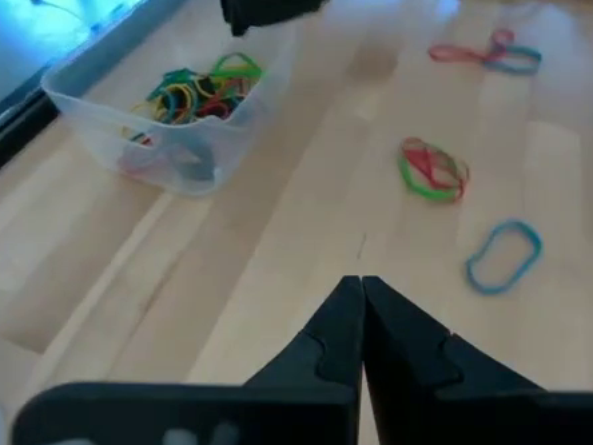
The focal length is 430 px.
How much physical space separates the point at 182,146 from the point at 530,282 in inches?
10.51

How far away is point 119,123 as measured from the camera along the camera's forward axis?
31.2 centimetres

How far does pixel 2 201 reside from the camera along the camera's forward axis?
354mm

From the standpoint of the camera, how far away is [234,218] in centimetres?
34.1

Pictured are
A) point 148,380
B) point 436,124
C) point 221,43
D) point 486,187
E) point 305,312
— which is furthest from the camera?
point 221,43

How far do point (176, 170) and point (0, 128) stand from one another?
0.19 metres

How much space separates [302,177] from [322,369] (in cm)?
31.2

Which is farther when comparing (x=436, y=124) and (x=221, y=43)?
(x=221, y=43)

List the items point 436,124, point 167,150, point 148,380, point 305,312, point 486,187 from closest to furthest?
point 148,380, point 305,312, point 167,150, point 486,187, point 436,124

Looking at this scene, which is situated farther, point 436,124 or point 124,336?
point 436,124

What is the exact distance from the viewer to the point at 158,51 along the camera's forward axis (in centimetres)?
48.8

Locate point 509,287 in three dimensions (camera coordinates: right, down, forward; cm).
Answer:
(15.0, 4.6, 30.0)

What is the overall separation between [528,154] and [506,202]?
2.65 inches

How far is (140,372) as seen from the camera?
0.27m

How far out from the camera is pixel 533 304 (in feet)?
0.96

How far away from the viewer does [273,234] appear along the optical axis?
33.1 centimetres

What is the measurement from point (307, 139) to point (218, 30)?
21.9 cm

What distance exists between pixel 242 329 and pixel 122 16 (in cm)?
39.7

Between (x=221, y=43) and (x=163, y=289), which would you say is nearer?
(x=163, y=289)

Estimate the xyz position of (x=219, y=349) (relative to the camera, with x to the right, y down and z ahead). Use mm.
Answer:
(-49, 80, 276)

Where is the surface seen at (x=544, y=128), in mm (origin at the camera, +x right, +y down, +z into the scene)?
(237, -89, 404)

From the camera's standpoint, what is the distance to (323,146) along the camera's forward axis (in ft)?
1.28

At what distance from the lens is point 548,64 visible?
46.9 centimetres
